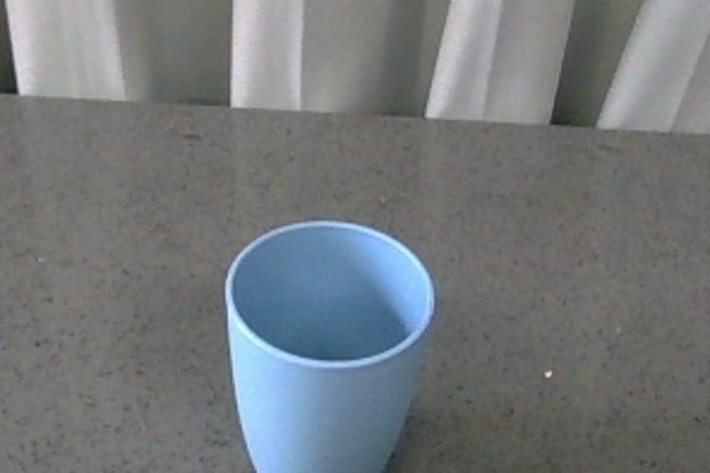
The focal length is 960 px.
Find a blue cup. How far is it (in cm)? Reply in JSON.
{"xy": [329, 301], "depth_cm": 40.9}
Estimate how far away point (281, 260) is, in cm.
39.4
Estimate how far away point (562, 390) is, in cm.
45.6
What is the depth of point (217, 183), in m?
0.593
